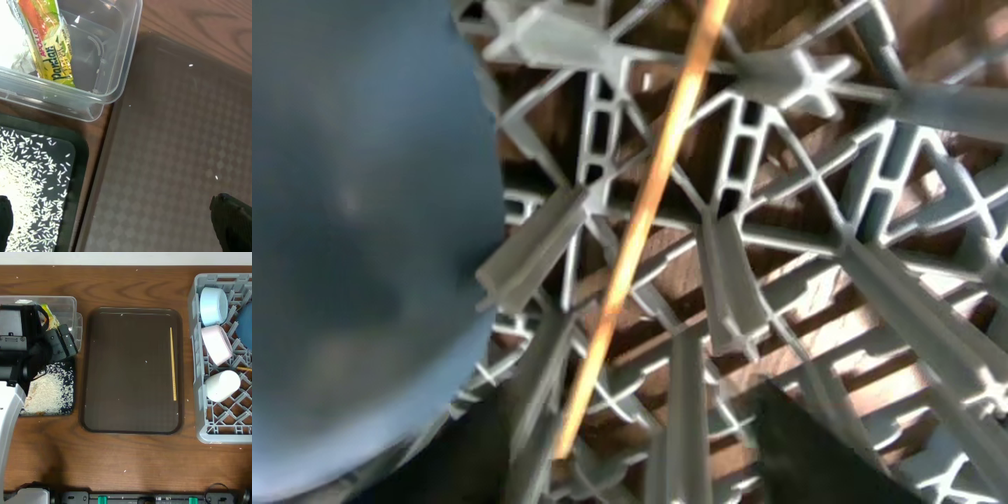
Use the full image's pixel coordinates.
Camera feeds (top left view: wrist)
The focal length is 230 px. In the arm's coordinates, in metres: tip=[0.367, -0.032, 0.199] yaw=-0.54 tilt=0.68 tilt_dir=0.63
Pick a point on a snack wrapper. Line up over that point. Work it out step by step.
Snack wrapper: pixel (45, 38)
Going straight down, the gripper lands at: (60, 176)
Offset right in the picture ≈ -0.029 m
Offset up in the picture ≈ 0.162 m
Picture right, in the arm's axes = (cos(yaw), sin(yaw)) = (cos(-0.54), sin(-0.54)) = (0.858, -0.514)
Picture up, in the arm's axes = (-sin(yaw), cos(yaw)) = (0.514, 0.858)
Move = offset right * picture right + offset up * picture up = -0.029 * (0.858, -0.514) + 0.162 * (0.514, 0.858) = (0.058, 0.154) m
Target = tip + move = (0.367, -0.032) + (0.058, 0.154) = (0.425, 0.122) m
Length of the move = sqrt(0.058^2 + 0.154^2) = 0.165 m
Lined up before the move (within 0.02 m)? 0.165 >= 0.02, so no
